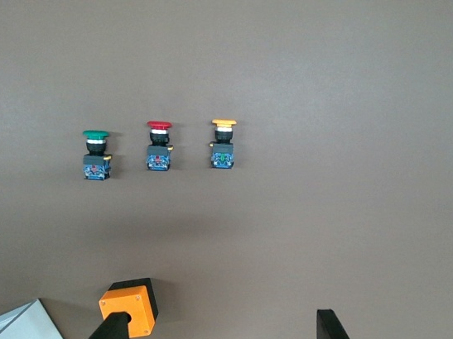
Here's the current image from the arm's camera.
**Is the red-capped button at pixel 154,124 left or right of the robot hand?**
left

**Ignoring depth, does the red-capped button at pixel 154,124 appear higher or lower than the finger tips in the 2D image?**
higher

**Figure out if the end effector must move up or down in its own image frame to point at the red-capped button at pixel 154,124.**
up

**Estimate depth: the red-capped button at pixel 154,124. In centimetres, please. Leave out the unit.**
50.0

